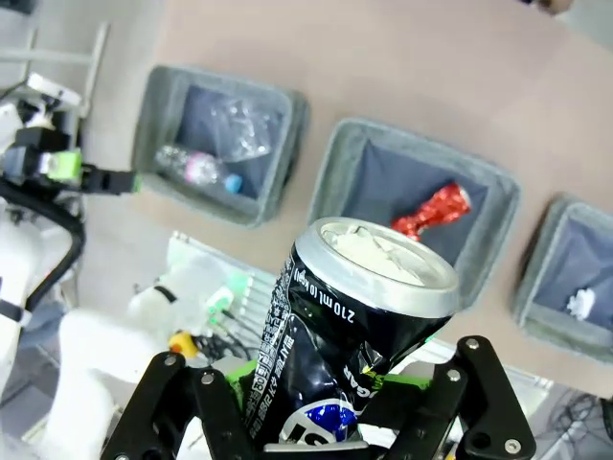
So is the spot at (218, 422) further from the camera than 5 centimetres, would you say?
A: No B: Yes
B: Yes

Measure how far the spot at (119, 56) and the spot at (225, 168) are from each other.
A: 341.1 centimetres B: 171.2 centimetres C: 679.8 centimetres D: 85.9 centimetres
B: 171.2 centimetres

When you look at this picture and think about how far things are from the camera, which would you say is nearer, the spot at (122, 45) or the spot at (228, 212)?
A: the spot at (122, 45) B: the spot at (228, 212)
B: the spot at (228, 212)

